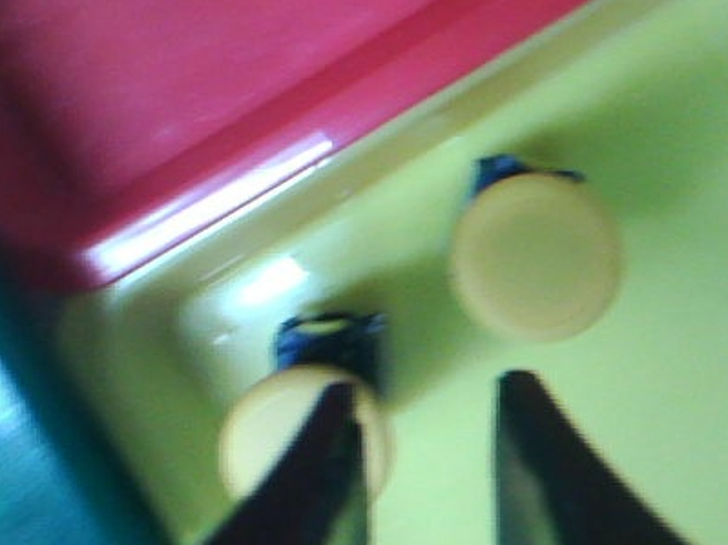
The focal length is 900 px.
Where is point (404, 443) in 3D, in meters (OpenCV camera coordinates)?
(0.013, 0.053, 0.285)

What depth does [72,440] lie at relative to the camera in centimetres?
22.2

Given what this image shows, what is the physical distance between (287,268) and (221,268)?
0.020 m

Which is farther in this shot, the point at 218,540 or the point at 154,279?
the point at 154,279

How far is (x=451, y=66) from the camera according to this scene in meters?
0.235

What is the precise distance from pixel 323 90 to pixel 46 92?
8.5cm

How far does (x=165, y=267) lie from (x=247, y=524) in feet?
0.573

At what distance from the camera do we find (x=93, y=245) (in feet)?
0.821

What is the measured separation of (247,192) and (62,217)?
0.056 meters

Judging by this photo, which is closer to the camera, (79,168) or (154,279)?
(154,279)

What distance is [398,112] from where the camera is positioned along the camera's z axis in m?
0.238

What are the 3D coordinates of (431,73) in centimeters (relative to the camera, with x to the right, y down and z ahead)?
(1.8, -5.3, 23.5)

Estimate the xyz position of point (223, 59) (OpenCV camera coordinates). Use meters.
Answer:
(-0.042, -0.063, 0.266)

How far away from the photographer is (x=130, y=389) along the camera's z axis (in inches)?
10.30

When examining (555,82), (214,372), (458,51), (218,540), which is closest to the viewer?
(218,540)

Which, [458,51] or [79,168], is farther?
[79,168]

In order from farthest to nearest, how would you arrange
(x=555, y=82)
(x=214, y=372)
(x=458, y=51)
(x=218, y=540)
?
(x=214, y=372)
(x=555, y=82)
(x=458, y=51)
(x=218, y=540)

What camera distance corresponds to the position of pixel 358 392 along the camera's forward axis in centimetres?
20.4

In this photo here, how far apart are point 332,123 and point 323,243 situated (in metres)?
0.047

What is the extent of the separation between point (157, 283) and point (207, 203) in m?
0.028

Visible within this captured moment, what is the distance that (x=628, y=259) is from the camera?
26.9 centimetres

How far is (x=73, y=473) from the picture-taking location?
0.221 metres

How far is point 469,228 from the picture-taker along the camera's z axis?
197 millimetres
